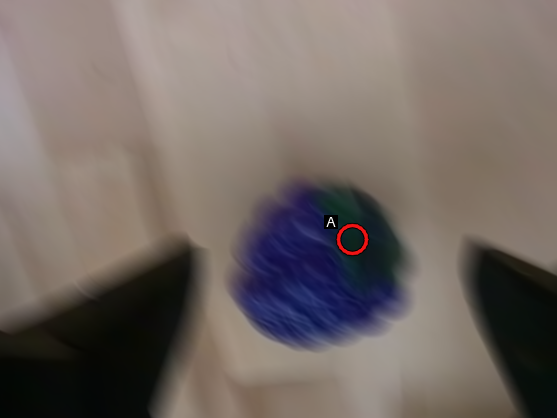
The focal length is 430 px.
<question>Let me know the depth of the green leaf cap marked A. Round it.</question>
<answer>11 centimeters</answer>
